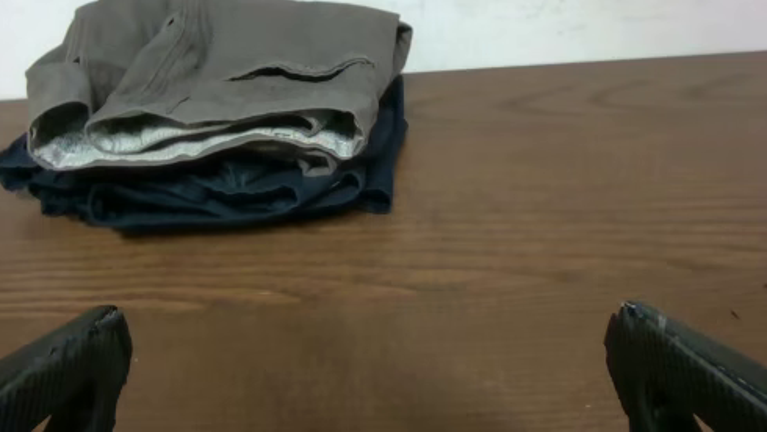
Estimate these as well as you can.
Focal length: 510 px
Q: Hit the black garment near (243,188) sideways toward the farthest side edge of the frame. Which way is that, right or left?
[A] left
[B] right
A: B
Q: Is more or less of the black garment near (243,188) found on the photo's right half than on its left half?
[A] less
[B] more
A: A
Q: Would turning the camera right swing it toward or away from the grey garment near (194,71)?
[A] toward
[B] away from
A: B
